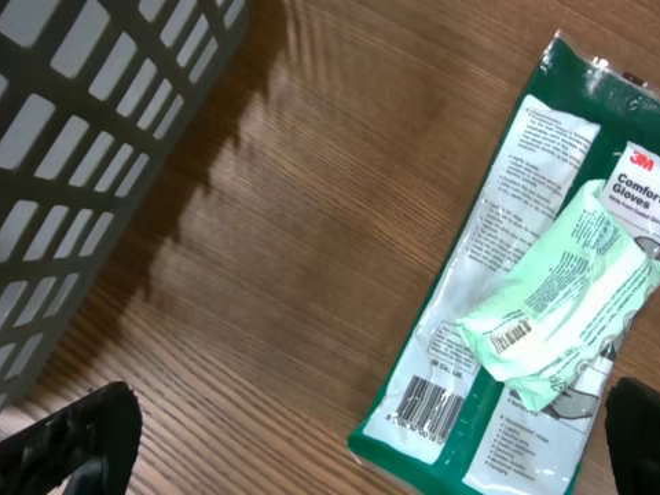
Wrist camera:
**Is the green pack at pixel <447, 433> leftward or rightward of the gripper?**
Looks like right.

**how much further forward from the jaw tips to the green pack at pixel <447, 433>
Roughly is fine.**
About 12 cm.

